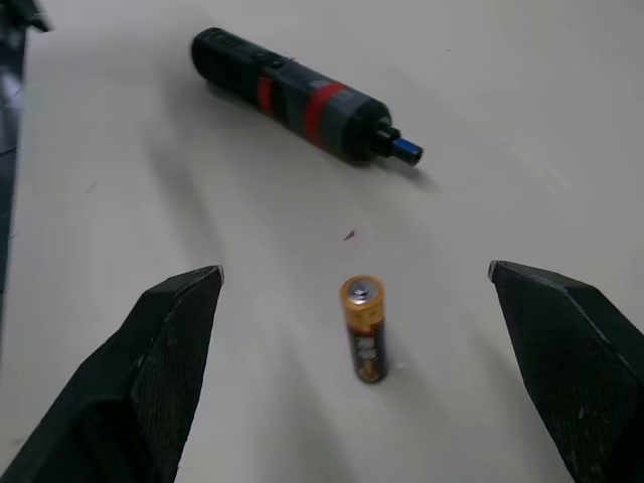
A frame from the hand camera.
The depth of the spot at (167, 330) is 3 inches.
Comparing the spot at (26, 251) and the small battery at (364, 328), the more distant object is the spot at (26, 251).
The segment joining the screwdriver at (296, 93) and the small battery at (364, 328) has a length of 6 inches.
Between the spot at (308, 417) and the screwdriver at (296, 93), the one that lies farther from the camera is the screwdriver at (296, 93).
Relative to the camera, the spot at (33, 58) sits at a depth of 13 inches.
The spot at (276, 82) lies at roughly 9 inches from the camera.
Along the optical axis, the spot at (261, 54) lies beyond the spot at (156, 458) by 7 inches.
